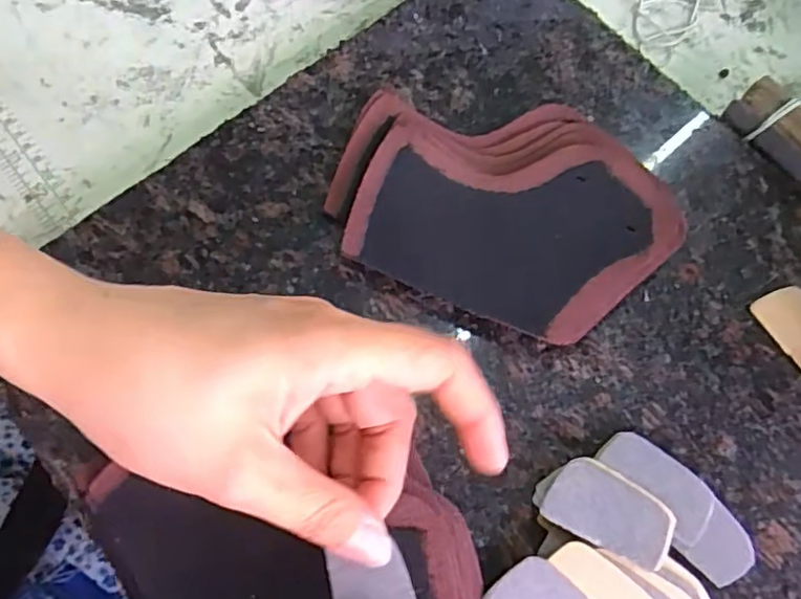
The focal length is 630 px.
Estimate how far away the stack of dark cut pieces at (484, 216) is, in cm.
30.5
